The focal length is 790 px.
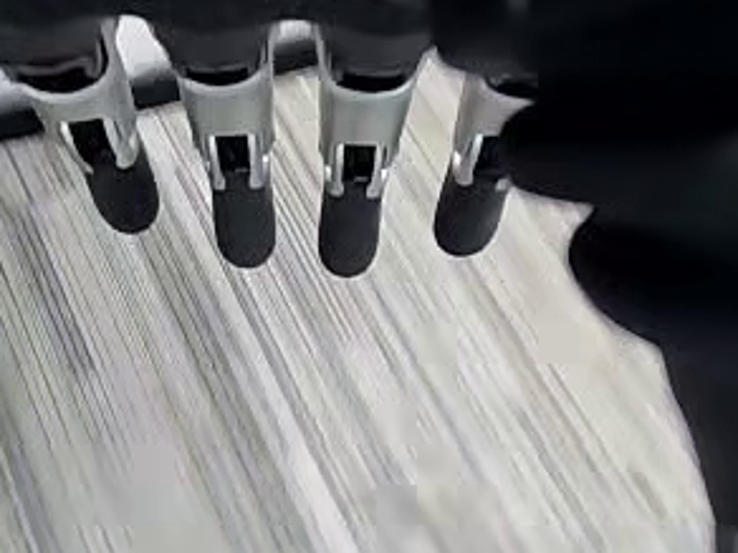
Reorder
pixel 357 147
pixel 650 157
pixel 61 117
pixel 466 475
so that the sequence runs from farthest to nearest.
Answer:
1. pixel 466 475
2. pixel 357 147
3. pixel 61 117
4. pixel 650 157

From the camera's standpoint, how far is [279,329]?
0.732 meters

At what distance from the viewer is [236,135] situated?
16.1cm

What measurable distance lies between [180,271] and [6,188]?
178 mm

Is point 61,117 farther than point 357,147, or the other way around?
point 357,147

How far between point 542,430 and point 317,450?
224 mm

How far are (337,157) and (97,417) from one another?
1.756ft

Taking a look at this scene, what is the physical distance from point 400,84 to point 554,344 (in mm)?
702

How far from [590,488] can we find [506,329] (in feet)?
0.574

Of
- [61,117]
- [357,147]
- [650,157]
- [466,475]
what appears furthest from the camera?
[466,475]

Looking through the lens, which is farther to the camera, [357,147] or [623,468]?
[623,468]

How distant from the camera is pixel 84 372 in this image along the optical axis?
2.146 ft

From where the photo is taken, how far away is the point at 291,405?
69.3cm

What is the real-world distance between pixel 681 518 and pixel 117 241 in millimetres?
589

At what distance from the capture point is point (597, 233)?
0.240ft

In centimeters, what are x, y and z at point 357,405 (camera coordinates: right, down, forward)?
(-1.0, 11.8, 71.2)

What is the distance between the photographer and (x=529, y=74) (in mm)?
68

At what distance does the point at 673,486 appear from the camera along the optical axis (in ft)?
2.509

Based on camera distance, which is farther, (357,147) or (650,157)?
(357,147)

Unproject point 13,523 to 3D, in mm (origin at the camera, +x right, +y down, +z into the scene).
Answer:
(-272, 189, 574)

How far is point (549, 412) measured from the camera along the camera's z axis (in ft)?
2.526

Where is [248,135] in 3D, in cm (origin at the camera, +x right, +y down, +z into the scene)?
(-2.4, -2.8, 16.2)

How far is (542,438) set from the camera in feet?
2.462
